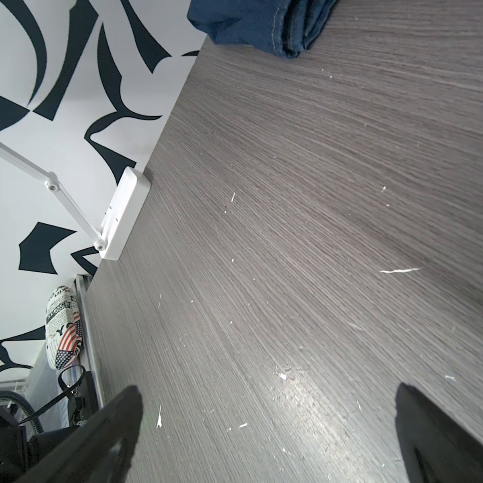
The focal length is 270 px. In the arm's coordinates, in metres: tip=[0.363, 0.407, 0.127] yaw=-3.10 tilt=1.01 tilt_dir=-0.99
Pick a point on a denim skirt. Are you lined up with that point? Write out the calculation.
Denim skirt: at (267, 25)
Where the gripper would land, going straight down: (378, 377)
Error right in the image ≈ -0.058 m
Error up in the image ≈ 0.302 m
Image right, in the arm's axes = (cos(yaw), sin(yaw)) = (cos(-3.10), sin(-3.10)) = (-0.999, -0.042)
Image up, in the arm's axes = (-sin(yaw), cos(yaw)) = (0.042, -0.999)
Move = error right × image right + error up × image up = -0.058 × (-0.999, -0.042) + 0.302 × (0.042, -0.999) = (0.071, -0.299) m
New position = tip + move = (0.363, 0.407) + (0.071, -0.299) = (0.434, 0.108) m
Length of the move = √(0.071² + (-0.299)²) = 0.307 m
Lined up (within 0.02 m)? 0.307 ≥ 0.02, so no
